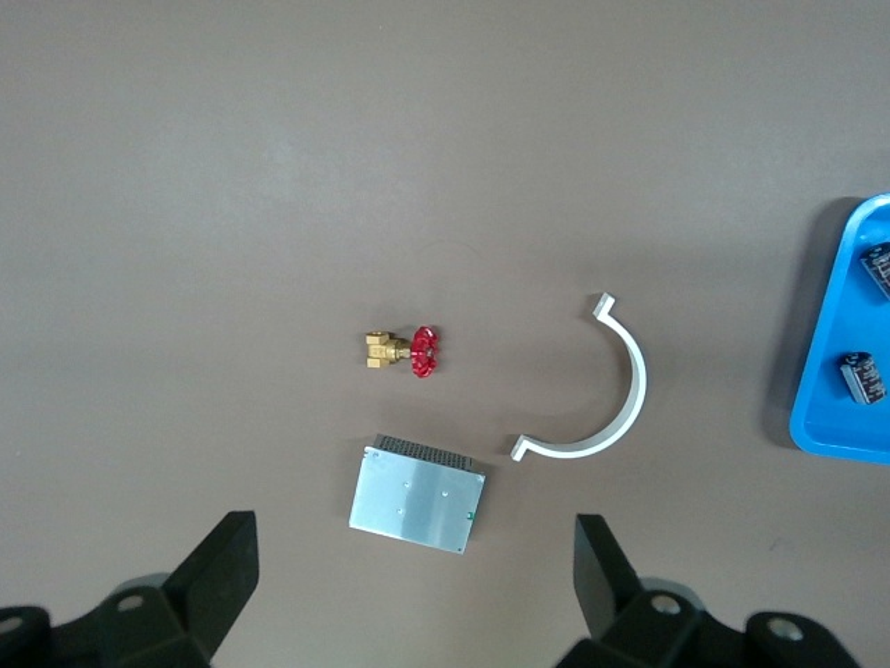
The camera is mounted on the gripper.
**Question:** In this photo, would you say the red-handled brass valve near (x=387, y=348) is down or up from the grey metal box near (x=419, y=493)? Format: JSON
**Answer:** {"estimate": "up"}

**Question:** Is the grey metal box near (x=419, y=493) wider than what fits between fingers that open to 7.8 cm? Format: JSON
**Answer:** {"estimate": true}

